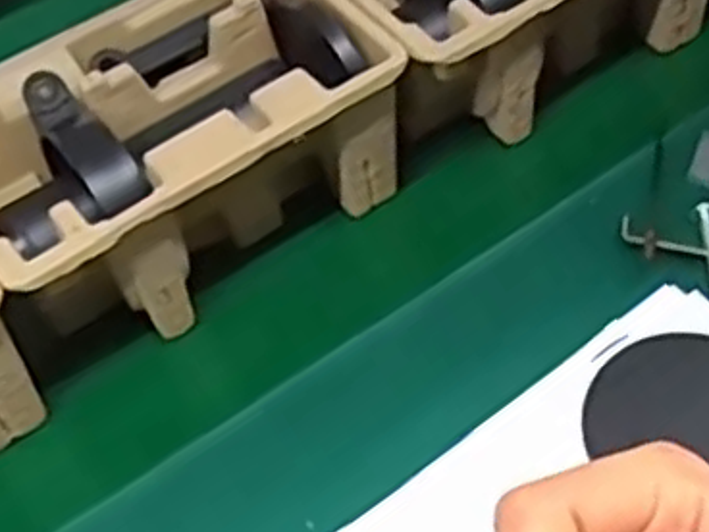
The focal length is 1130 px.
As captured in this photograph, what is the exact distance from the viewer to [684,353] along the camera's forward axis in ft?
1.661

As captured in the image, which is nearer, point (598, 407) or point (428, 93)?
point (598, 407)

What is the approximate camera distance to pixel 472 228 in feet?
2.241

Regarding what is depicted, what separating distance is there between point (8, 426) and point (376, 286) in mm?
221

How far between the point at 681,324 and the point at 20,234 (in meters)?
0.317

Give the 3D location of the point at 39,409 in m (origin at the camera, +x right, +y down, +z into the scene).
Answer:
(-0.156, 0.071, 0.580)

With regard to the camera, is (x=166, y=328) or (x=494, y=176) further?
(x=494, y=176)

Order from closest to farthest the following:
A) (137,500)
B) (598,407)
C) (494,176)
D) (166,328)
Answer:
(598,407) → (137,500) → (166,328) → (494,176)

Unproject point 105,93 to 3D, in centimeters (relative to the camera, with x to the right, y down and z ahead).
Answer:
(-12.8, -8.9, 58.9)

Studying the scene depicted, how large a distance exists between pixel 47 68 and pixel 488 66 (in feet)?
0.759

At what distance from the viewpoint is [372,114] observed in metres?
0.592

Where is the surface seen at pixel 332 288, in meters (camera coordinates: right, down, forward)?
(-0.013, 0.013, 0.676)

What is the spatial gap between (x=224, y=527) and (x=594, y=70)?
35.4 cm

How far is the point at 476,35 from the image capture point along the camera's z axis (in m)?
0.576

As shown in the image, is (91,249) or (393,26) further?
(393,26)

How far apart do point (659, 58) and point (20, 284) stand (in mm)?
408

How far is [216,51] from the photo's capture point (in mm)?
618

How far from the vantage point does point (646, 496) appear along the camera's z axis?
0.779 ft

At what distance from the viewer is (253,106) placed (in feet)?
1.849

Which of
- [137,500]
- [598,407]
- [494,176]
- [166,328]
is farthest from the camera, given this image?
[494,176]

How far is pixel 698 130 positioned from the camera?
0.630 metres

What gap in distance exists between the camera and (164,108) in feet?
1.992
